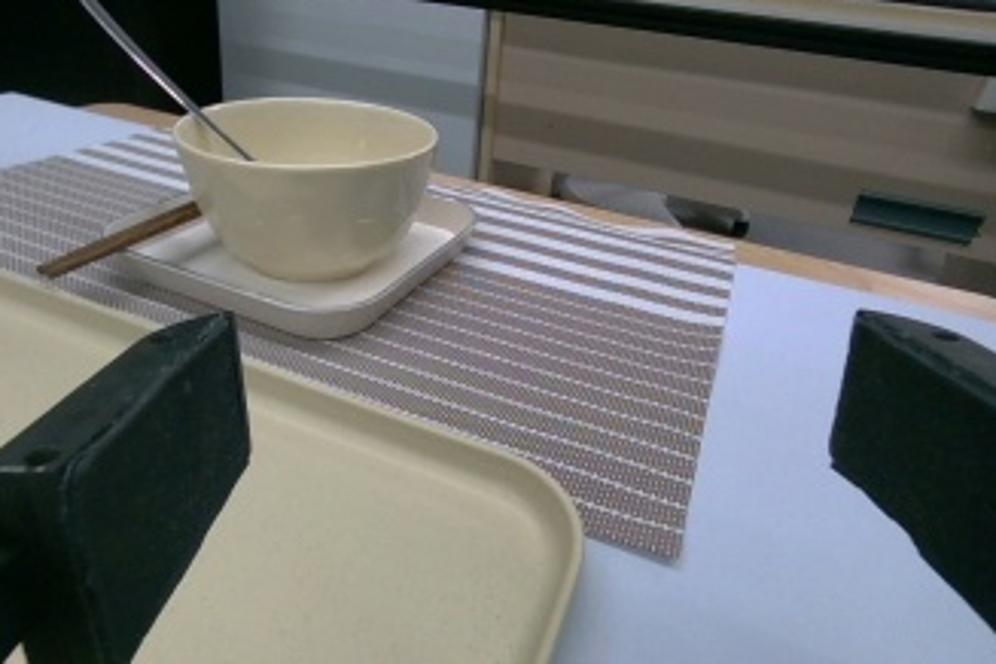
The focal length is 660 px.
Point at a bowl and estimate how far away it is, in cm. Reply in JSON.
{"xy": [306, 208], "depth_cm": 27.1}
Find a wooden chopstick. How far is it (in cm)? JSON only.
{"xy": [77, 254], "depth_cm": 29.0}
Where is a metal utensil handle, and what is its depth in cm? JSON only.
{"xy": [162, 80], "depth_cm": 30.4}
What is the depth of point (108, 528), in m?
0.060
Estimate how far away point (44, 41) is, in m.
1.231
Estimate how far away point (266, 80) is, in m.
1.628
